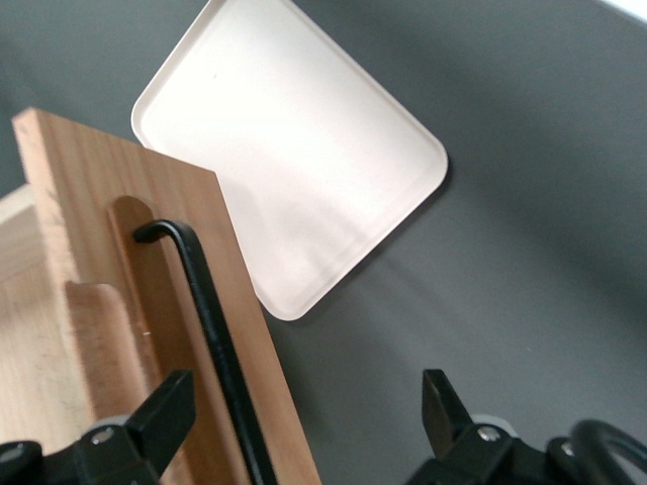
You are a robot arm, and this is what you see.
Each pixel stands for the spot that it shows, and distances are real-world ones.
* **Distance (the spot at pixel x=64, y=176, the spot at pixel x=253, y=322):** 143 mm.
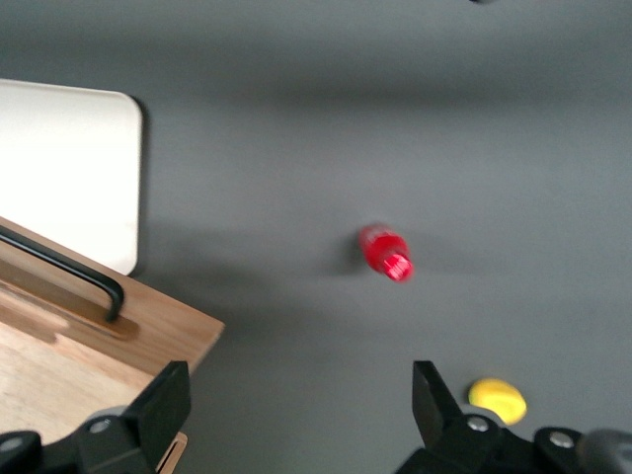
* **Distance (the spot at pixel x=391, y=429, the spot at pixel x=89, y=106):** 683 mm.
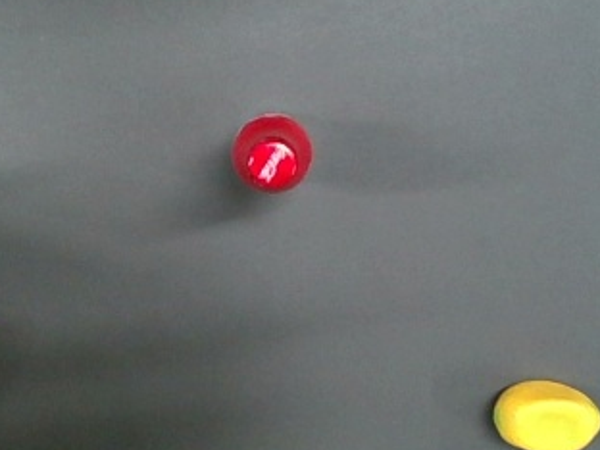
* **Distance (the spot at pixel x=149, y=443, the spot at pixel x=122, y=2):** 369 mm.
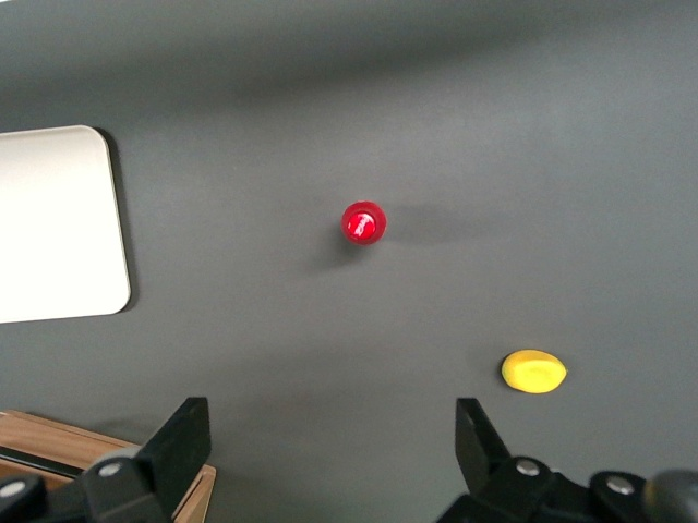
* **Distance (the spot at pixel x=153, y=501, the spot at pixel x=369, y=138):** 558 mm.
